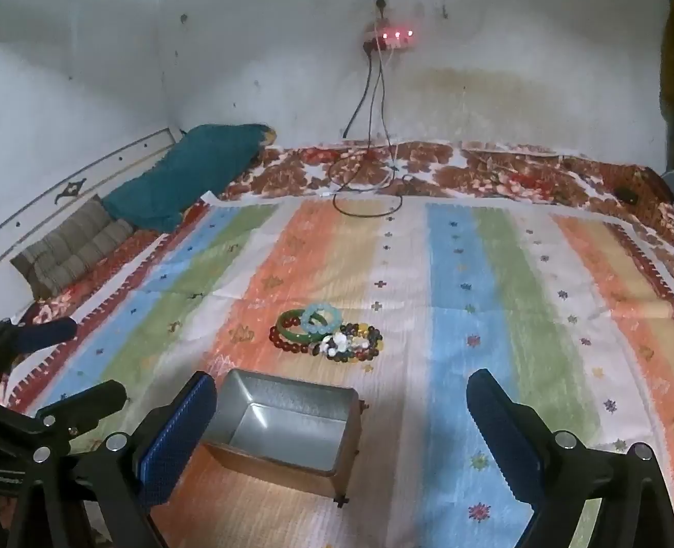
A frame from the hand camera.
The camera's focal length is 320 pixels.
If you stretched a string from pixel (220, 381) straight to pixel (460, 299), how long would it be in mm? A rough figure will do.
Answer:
Pixel (460, 299) lies at a distance from pixel (220, 381) of about 366 millimeters.
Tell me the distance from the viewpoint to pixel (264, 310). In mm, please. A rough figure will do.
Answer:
The range from the camera to pixel (264, 310) is 490 millimeters.
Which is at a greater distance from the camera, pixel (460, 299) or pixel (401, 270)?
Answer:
From the camera's viewpoint, the farther of pixel (460, 299) and pixel (401, 270) is pixel (401, 270).
